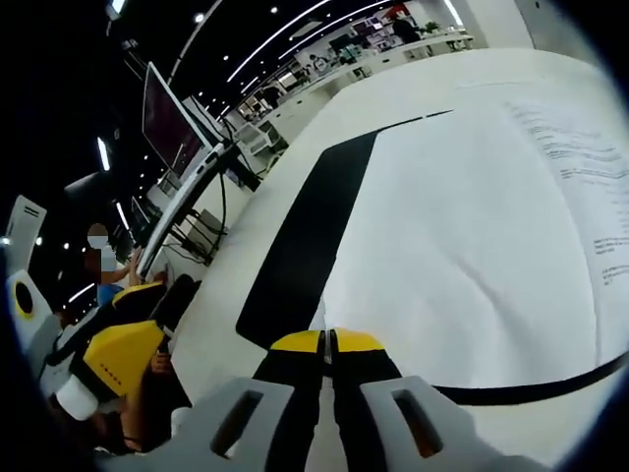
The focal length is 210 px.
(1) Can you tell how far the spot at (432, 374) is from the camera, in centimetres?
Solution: 7.8 centimetres
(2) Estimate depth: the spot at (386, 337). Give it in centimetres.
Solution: 10.7 centimetres
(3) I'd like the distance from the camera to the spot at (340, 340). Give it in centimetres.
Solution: 9.6 centimetres
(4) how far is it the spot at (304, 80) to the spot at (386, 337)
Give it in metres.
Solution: 6.172 metres
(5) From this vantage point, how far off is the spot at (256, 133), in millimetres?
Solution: 2620 millimetres
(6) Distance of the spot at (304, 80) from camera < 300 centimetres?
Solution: No
